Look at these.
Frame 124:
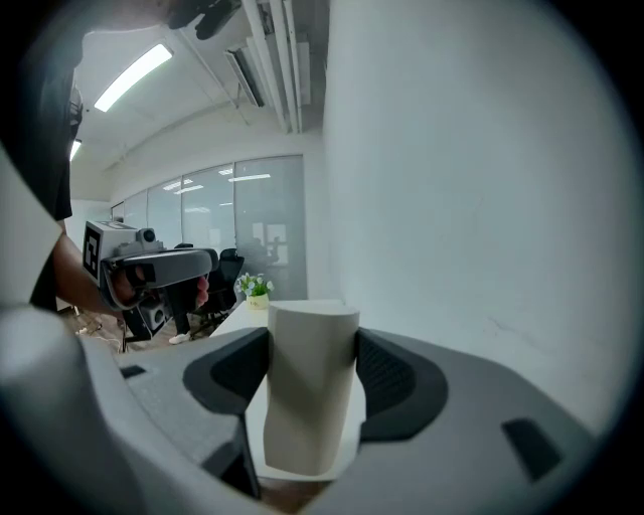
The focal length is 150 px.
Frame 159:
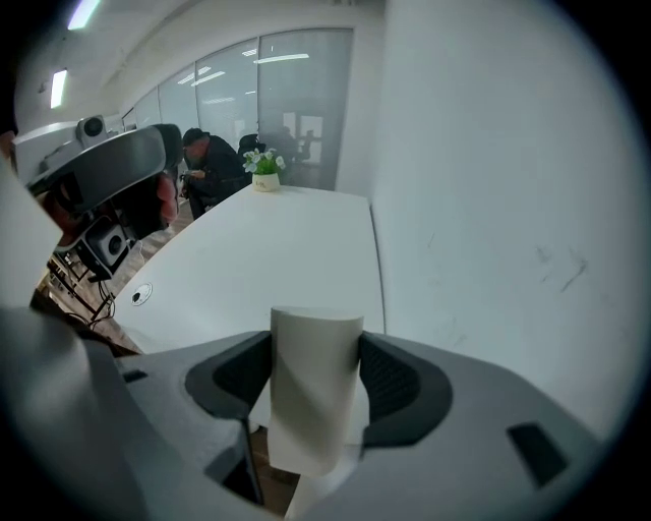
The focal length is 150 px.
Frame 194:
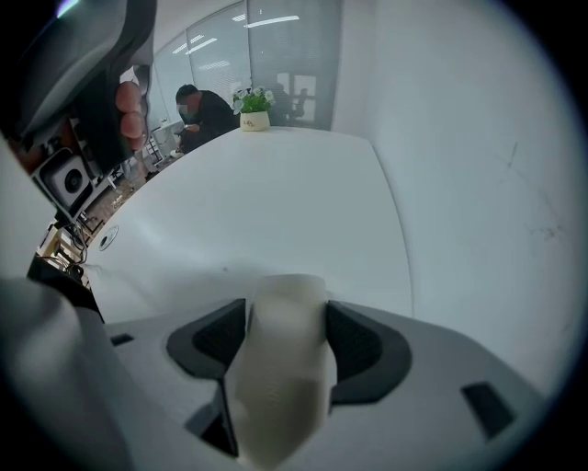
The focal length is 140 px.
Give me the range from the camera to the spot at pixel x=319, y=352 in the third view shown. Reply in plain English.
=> Close to 7.6 centimetres.
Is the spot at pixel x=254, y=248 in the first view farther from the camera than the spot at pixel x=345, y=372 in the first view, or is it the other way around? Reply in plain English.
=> The spot at pixel x=254, y=248 in the first view, I'd say.
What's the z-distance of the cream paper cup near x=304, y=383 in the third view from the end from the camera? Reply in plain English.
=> Roughly 7.4 centimetres.
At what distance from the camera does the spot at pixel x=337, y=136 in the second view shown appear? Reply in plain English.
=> About 145.4 centimetres from the camera.
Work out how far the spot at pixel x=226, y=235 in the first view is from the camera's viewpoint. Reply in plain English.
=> 205.5 centimetres, roughly.
